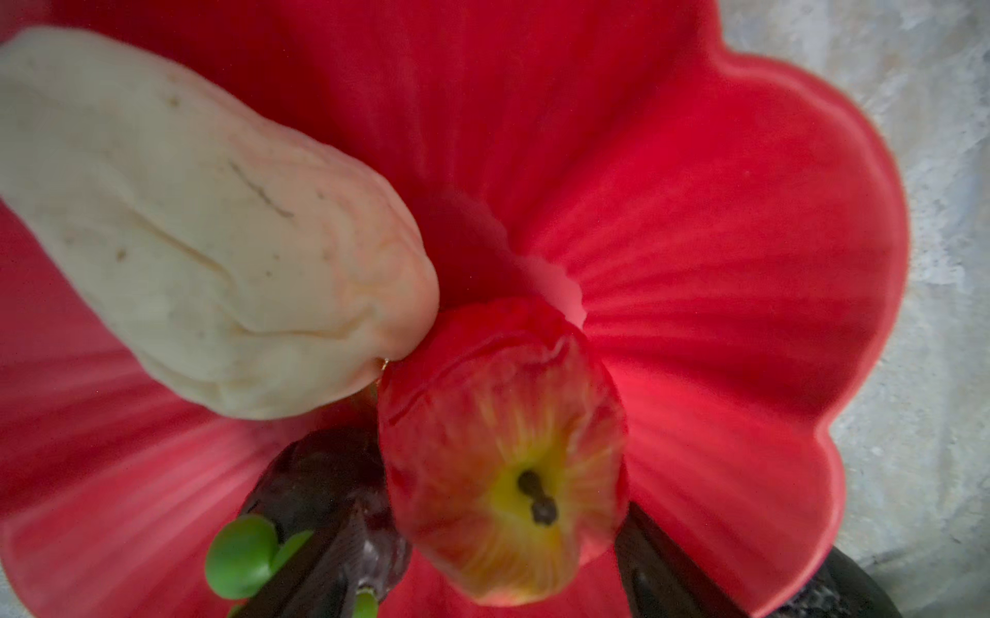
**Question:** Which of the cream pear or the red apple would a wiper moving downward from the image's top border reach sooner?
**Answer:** the cream pear

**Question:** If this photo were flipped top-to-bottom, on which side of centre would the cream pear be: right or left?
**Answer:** left

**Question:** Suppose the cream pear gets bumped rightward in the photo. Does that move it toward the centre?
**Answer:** yes

